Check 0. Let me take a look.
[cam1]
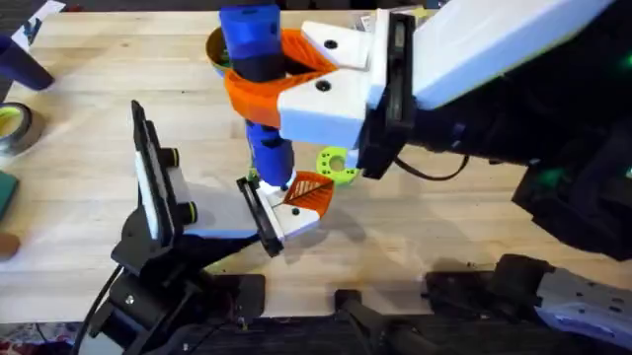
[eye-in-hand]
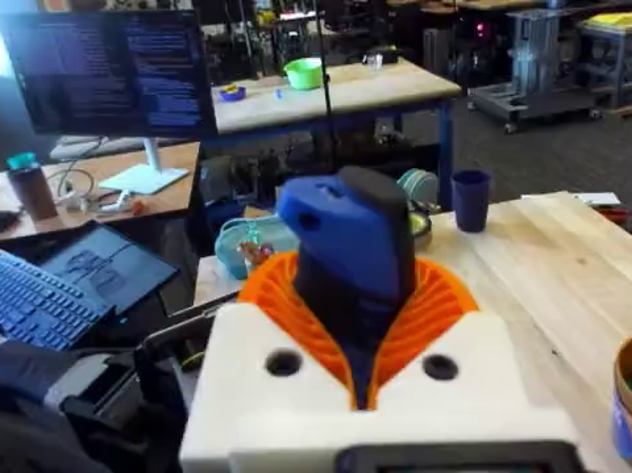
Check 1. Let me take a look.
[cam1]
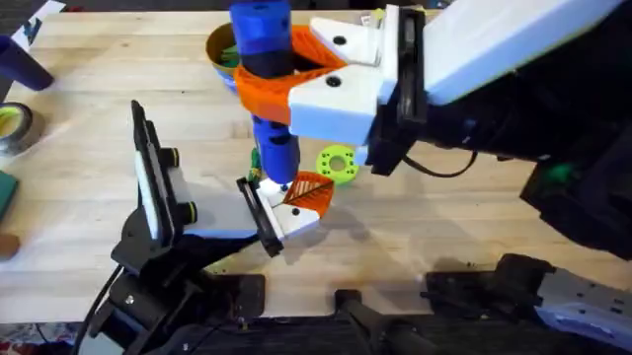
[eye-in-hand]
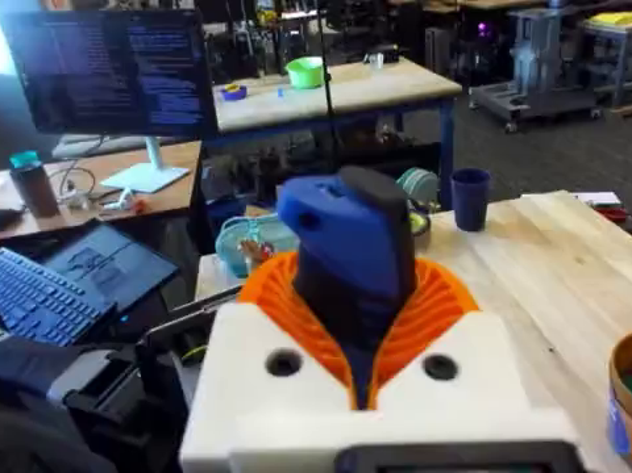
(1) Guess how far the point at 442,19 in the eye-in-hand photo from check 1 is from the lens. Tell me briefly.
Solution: Looks like 464.6 centimeters.
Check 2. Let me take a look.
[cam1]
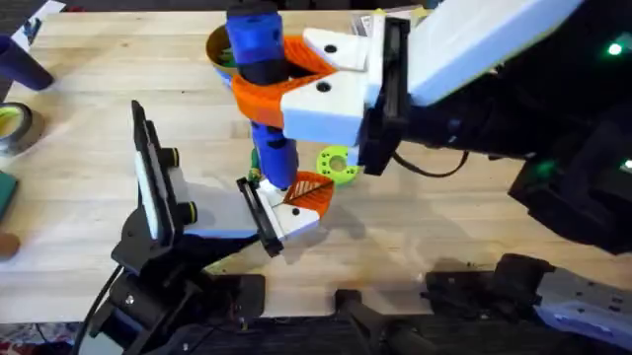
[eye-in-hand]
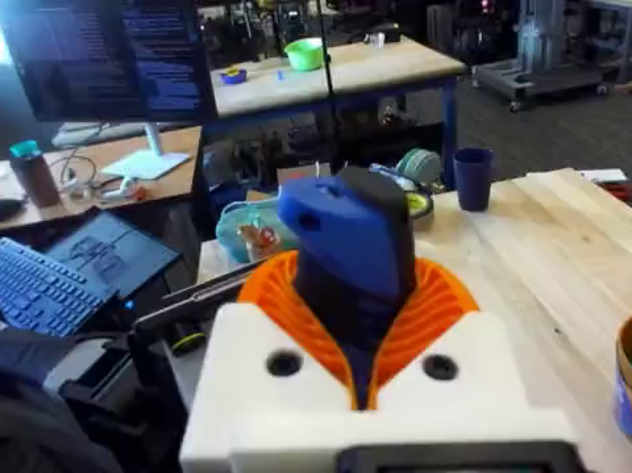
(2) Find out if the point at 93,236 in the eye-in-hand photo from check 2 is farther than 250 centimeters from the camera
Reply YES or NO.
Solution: NO.
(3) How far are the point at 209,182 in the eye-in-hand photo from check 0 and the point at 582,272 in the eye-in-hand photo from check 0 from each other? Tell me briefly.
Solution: About 229.7 centimeters, straight-line.
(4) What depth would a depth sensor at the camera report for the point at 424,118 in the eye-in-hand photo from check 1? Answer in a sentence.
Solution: I'd estimate 385.1 centimeters.
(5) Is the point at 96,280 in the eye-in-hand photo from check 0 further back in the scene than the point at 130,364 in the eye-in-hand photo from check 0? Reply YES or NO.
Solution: YES.
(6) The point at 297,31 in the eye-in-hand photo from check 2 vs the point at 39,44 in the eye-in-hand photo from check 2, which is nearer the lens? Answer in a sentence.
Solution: Pretty sure it's the point at 39,44 in the eye-in-hand photo from check 2.
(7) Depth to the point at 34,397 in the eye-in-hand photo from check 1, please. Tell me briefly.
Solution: 41.7 centimeters or so.
